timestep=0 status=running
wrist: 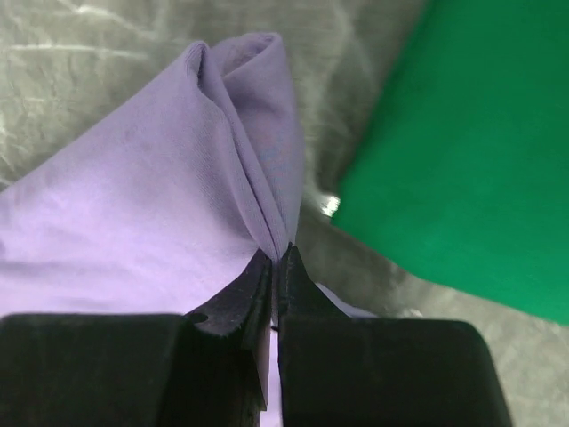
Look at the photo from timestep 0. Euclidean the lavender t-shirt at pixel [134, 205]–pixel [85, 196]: 2.3 centimetres
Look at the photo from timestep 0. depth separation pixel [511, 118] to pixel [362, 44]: 2.8 centimetres
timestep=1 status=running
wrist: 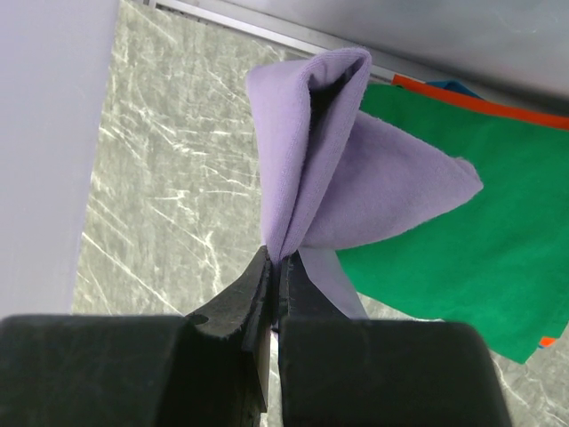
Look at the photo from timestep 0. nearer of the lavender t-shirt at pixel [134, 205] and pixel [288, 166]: Pixel [288, 166]
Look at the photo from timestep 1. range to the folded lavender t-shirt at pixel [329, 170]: 12.4 centimetres
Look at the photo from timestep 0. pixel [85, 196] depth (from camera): 16.2 centimetres
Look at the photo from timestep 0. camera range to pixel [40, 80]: 15.1 centimetres
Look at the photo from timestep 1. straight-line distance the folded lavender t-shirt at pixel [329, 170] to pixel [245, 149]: 30.8 centimetres
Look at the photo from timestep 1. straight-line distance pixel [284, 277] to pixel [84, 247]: 51.9 centimetres
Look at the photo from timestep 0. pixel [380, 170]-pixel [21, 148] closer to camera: Pixel [380, 170]
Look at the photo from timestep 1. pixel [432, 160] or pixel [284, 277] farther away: Pixel [432, 160]
